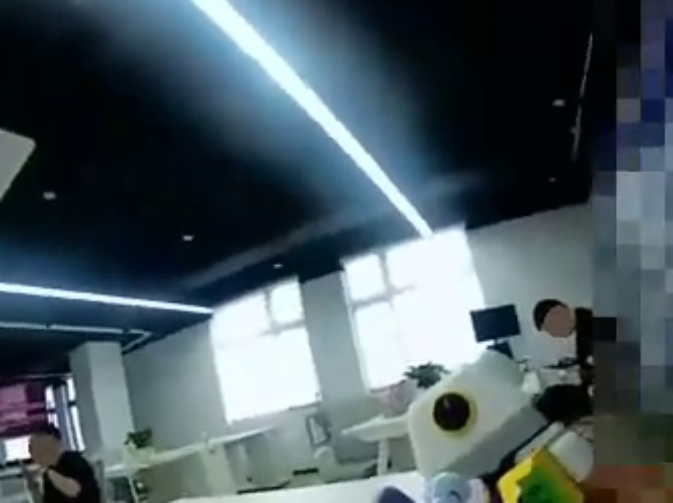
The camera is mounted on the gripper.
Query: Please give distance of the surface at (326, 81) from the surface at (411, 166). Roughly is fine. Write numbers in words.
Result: one hundred thirty-two centimetres
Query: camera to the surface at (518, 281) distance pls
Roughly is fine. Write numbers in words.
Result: four hundred thirty-one centimetres
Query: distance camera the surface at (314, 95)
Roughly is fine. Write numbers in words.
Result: two hundred twenty-eight centimetres
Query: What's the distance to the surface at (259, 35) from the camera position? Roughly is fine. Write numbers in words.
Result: one hundred seventy-seven centimetres
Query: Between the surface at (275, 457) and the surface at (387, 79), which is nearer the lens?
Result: the surface at (387, 79)
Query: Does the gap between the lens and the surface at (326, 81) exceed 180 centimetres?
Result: yes
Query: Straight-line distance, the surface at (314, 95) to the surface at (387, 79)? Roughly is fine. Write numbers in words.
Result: fifty-seven centimetres
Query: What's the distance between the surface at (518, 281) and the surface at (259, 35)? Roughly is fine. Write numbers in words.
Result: three hundred sixty-nine centimetres
